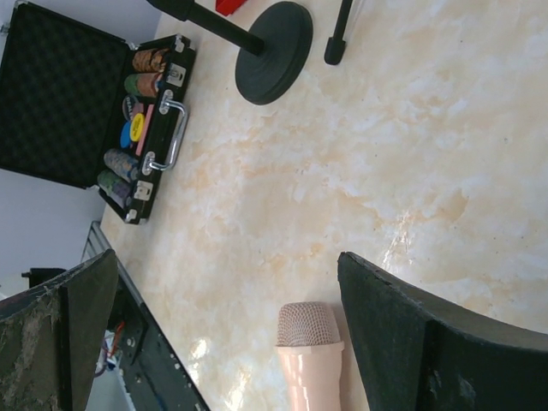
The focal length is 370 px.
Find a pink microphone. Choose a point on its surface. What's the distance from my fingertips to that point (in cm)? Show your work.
Where the fingertips would meet: pixel (227, 259), depth ≈ 14.9 cm
Pink microphone: pixel (311, 354), depth ≈ 24.7 cm
Forward = object depth - fingertip depth = 24.7 - 14.9 = 9.8 cm
Right of the fingertips ≈ 5.3 cm
Down from the fingertips ≈ 7.8 cm
Distance = sqrt(forward^2 + right^2 + down^2) = sqrt(9.8^2 + 5.3^2 + 7.8^2) = 13.6 cm
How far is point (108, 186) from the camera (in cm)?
65.4
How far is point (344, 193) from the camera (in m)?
0.30
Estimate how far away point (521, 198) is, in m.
0.20
